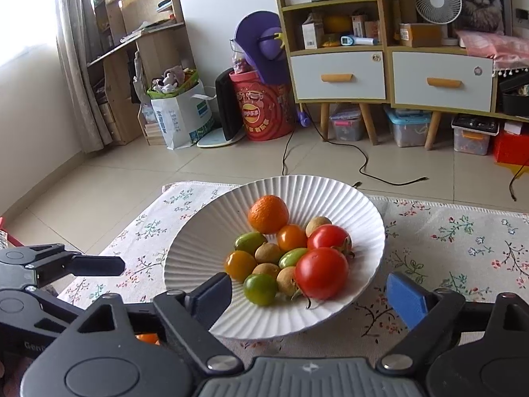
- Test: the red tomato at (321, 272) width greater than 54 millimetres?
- No.
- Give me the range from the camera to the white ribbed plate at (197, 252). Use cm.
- 28.4 centimetres from the camera.
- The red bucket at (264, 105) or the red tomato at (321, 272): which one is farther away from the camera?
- The farther one is the red bucket.
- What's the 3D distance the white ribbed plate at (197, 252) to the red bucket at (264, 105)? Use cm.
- Roughly 110.7 centimetres.
